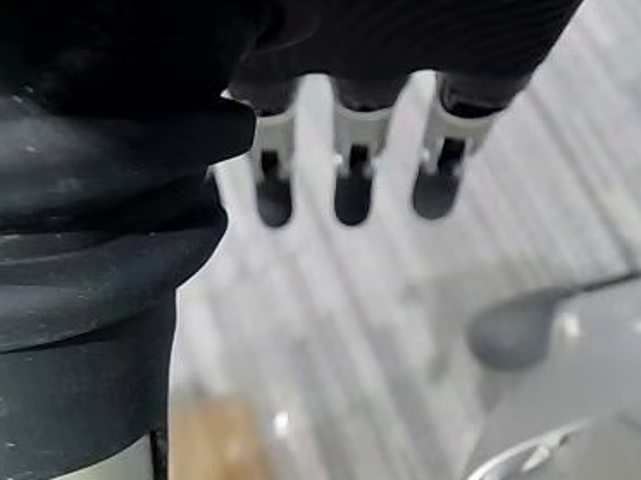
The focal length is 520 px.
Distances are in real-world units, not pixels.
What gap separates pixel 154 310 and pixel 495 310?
0.533 meters

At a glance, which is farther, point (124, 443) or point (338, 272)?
point (338, 272)

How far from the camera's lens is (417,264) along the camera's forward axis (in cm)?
58.0

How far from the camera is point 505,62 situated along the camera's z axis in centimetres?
9.8

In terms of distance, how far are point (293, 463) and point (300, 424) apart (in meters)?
0.046

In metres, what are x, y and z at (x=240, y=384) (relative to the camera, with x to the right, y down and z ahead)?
(-0.097, 0.177, 0.613)

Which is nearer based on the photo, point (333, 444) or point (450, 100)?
point (450, 100)

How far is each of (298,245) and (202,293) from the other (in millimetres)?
141

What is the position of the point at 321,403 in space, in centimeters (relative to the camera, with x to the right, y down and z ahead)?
(0.1, 18.8, 58.3)

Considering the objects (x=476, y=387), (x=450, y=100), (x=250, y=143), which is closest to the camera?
(x=250, y=143)

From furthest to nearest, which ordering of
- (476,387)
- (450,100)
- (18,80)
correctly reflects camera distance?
(476,387) → (450,100) → (18,80)

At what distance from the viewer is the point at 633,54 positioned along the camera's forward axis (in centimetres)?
56.9

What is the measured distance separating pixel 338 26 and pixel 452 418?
1.736 ft

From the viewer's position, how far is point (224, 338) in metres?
0.628

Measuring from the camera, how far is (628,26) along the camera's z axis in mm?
576

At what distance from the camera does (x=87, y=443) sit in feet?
0.192

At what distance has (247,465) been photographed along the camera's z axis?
1.930ft

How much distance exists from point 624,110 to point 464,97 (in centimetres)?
53.1

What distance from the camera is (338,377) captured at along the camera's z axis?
582 mm

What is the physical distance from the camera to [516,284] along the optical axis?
1.804 feet

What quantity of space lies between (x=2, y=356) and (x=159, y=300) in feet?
0.057

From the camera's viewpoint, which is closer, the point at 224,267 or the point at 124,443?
the point at 124,443

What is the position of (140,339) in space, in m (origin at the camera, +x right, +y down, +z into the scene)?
(-0.021, 0.012, 0.059)
